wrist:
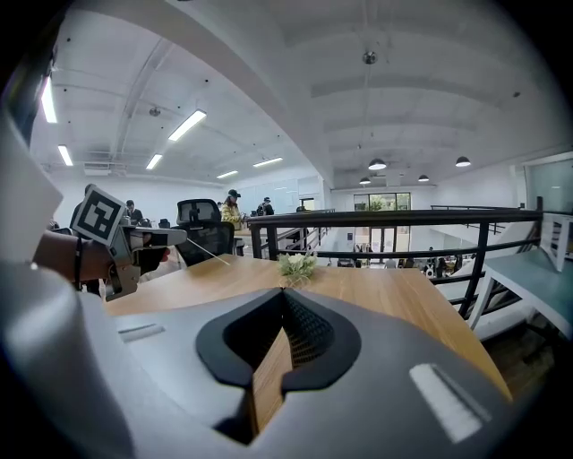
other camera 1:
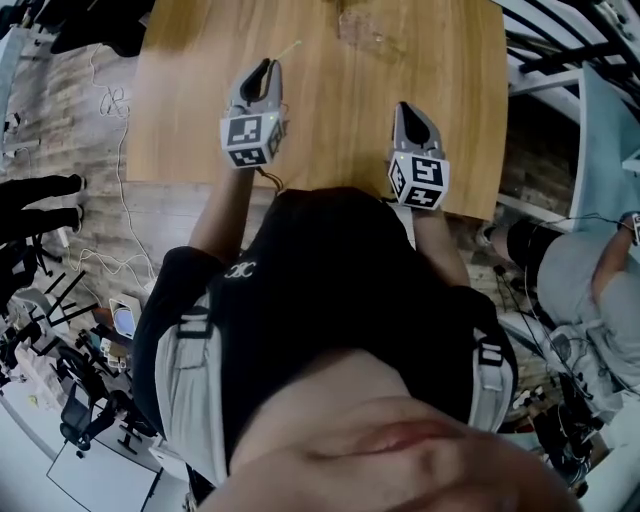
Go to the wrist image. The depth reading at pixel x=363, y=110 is 269 cm.
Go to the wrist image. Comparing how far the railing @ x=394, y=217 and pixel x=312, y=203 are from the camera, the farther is pixel x=312, y=203.
